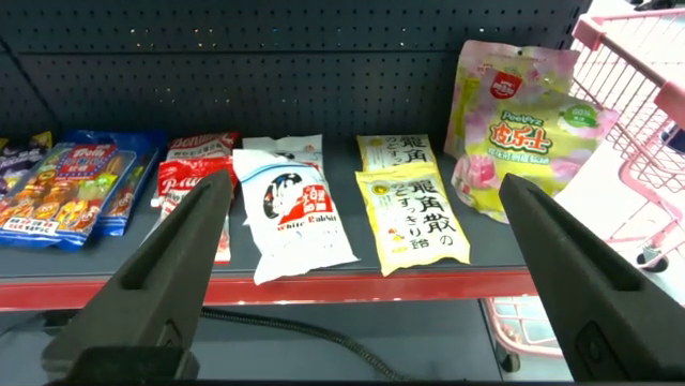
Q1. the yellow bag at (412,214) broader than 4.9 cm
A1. Yes.

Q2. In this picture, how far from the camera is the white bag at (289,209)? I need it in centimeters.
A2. It's roughly 46.2 cm from the lens.

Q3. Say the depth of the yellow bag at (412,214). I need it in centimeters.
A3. Roughly 48.6 cm from the viewpoint.

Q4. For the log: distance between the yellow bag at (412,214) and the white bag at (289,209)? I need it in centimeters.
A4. Close to 16.8 cm.

